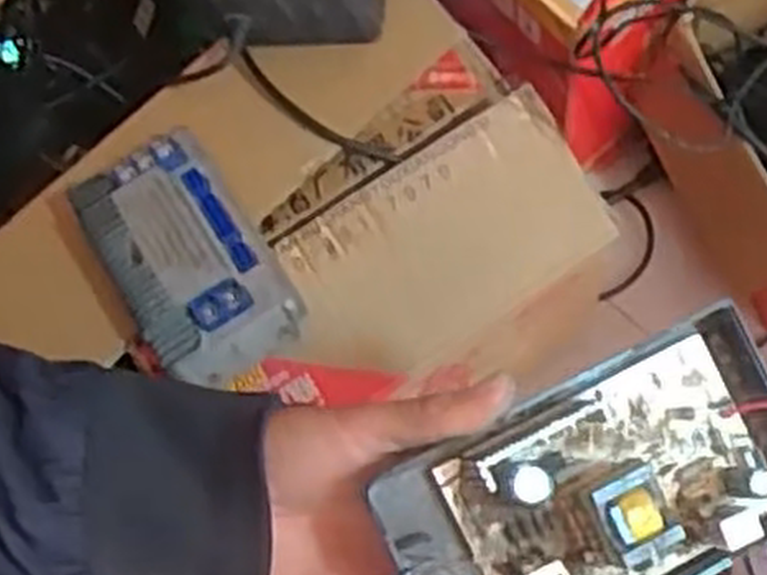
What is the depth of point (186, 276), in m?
0.669
